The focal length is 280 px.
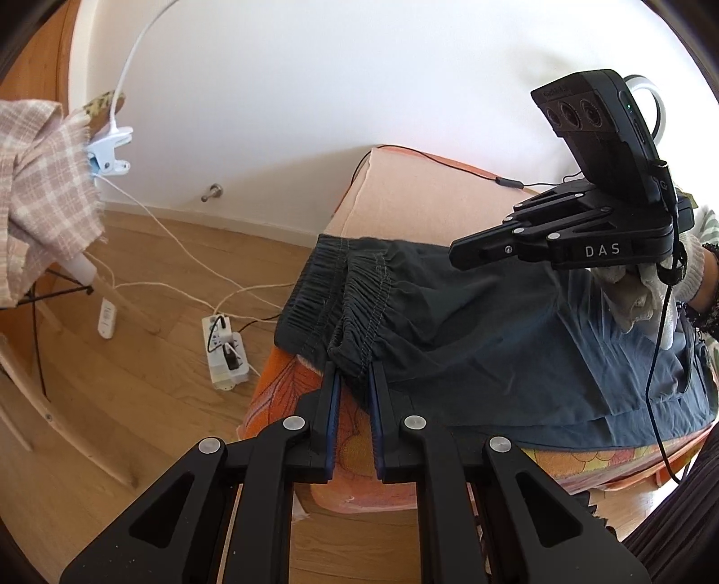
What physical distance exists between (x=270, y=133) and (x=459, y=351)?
2.282ft

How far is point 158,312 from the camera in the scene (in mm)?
544

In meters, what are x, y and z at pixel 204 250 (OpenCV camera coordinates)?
(-0.444, -0.135, 0.720)

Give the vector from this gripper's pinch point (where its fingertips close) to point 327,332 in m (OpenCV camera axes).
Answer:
(-0.015, -0.015, 0.021)

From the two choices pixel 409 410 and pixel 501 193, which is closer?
pixel 409 410

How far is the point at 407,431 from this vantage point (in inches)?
2.77

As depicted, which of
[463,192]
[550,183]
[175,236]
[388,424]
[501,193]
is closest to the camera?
[388,424]

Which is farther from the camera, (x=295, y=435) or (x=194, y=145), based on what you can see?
(x=194, y=145)

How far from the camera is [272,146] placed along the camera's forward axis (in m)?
0.622

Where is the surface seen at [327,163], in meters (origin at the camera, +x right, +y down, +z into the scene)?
(-0.071, -0.336, 0.638)

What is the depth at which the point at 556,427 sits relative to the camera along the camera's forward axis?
12.8 centimetres

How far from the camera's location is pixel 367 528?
1.112 ft

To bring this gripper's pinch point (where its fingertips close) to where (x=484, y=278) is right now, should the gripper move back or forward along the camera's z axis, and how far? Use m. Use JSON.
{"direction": "forward", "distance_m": 0.061}

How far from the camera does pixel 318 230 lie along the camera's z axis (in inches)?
30.62

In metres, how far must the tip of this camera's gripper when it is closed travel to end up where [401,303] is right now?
0.052

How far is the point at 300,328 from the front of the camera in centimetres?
15.3

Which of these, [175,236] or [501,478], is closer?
[501,478]

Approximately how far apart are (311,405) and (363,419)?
2.23 inches

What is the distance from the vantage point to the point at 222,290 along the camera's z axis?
24.77 inches

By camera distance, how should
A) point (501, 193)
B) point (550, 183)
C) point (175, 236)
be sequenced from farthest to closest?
1. point (175, 236)
2. point (550, 183)
3. point (501, 193)

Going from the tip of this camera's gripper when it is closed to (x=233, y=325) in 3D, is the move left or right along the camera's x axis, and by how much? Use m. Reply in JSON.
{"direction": "left", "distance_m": 0.268}

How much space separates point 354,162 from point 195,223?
1.915 feet

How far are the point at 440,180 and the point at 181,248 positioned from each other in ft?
2.419

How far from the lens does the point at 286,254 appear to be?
0.764 m

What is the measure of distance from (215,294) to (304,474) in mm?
646

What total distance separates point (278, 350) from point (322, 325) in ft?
0.100

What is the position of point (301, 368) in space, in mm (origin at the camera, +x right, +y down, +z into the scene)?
(-30, 40, 147)
